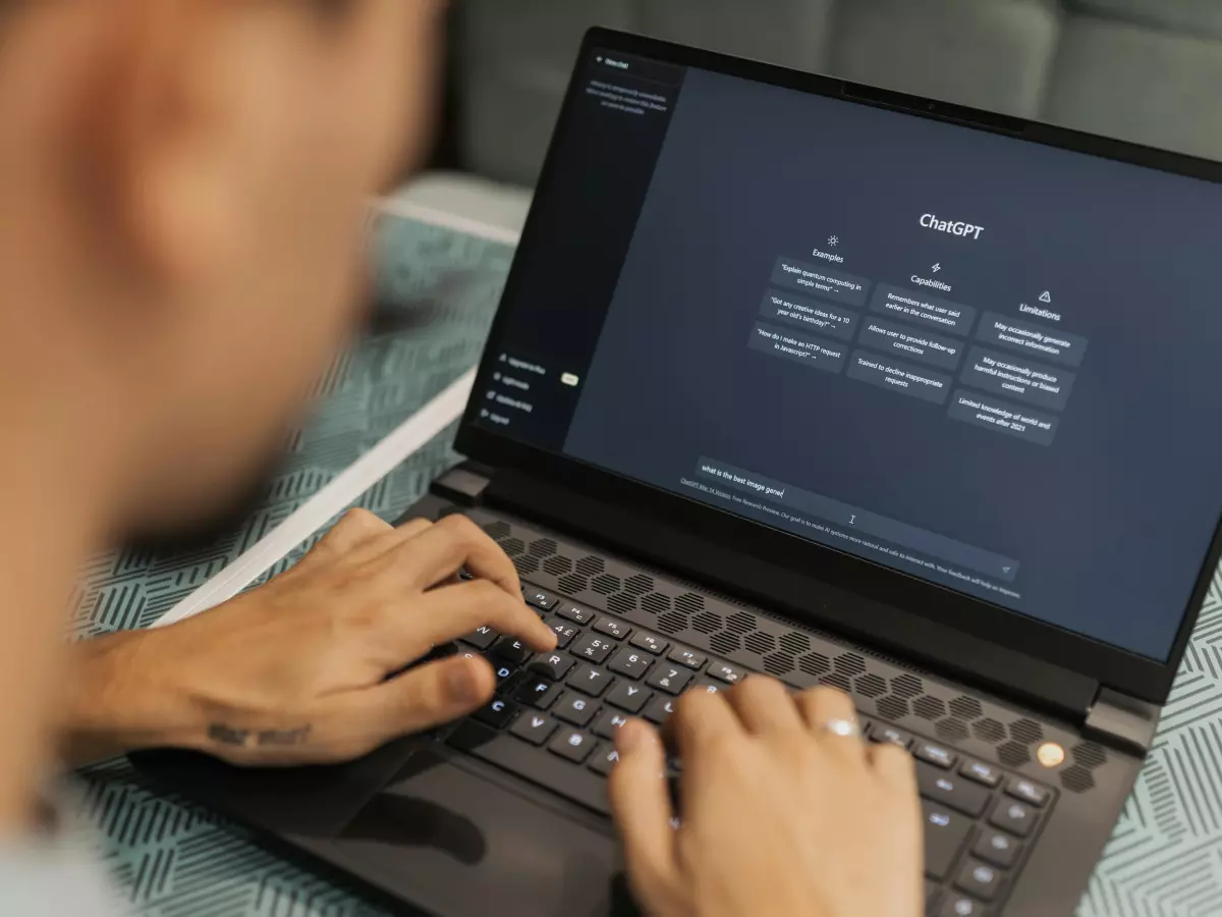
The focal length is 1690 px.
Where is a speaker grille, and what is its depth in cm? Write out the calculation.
Pixel: (795, 652)
Edge pixels: (473, 515), (1099, 778)
Size in pixels = sqrt((1099 - 473)^2 + (778 - 515)^2) = 679 px
Physical size ≈ 29.0 cm
Distance from the camera = focal length * physical size / size in pixels = 1690 * 29.0 / 679 = 72.2 cm
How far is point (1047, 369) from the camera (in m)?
0.706
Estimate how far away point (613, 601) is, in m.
0.744
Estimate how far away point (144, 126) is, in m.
0.420
